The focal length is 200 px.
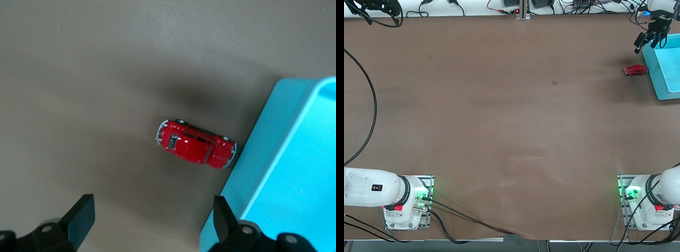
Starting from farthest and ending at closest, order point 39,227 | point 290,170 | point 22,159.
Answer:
point 22,159
point 290,170
point 39,227

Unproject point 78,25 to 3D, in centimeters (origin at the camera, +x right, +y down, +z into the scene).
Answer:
(-11.9, -13.3, 26.3)

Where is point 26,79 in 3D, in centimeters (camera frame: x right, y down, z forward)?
(-20.8, -7.0, 29.4)

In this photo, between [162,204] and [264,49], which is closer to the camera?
[264,49]

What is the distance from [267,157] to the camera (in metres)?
0.21

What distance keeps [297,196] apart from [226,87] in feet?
0.70

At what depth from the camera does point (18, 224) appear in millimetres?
395

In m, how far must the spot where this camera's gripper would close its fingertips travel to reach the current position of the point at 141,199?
0.20

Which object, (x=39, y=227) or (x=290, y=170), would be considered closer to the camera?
(x=39, y=227)

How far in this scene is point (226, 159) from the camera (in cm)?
28.6

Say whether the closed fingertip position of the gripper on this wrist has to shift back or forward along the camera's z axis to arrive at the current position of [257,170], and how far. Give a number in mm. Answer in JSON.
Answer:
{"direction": "forward", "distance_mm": 64}

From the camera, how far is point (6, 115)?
1.038 ft

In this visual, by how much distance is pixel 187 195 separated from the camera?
0.34 m

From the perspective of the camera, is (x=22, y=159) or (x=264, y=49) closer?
(x=264, y=49)

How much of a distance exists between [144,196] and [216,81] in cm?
22.2

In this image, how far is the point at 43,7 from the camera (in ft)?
0.85

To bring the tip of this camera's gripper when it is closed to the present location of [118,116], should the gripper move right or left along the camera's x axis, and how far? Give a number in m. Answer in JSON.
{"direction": "left", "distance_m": 0.065}

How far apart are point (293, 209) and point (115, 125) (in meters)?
0.32

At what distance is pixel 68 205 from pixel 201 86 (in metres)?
0.32

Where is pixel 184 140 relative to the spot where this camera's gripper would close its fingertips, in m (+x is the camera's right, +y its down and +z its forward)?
(0.030, -0.042, 0.107)

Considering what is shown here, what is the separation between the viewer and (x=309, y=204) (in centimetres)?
32.2

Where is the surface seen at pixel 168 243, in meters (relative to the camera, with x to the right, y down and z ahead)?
(-0.001, 0.218, 0.378)

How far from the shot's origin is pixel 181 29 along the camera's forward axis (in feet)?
0.84

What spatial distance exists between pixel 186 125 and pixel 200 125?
0.079ft

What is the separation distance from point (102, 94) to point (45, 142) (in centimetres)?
13.1

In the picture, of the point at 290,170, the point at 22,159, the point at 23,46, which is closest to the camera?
the point at 23,46

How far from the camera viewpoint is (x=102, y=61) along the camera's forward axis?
0.28 meters
